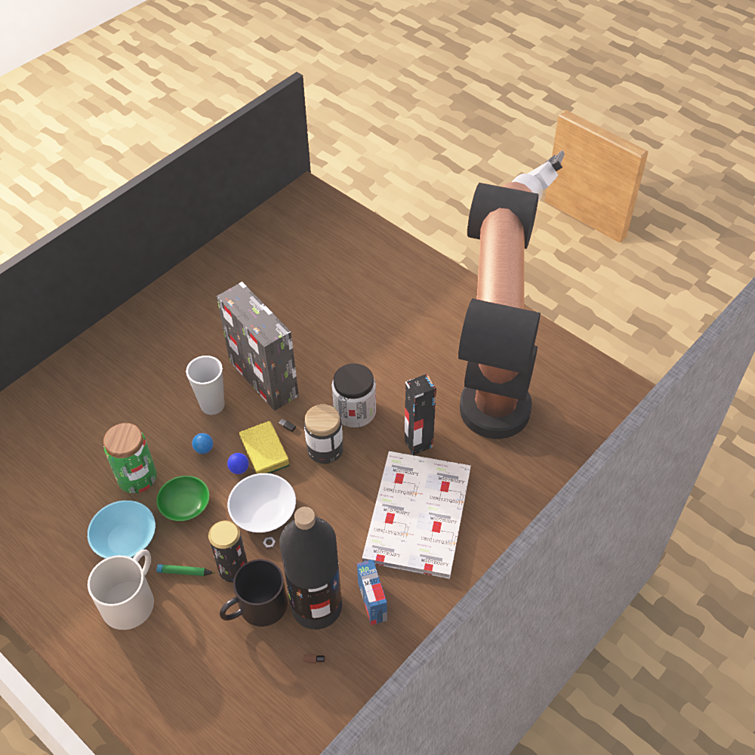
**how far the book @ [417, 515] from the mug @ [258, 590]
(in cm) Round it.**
about 31 cm

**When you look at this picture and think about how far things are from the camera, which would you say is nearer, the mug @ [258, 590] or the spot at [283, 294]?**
the mug @ [258, 590]

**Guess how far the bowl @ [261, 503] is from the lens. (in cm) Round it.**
about 186 cm

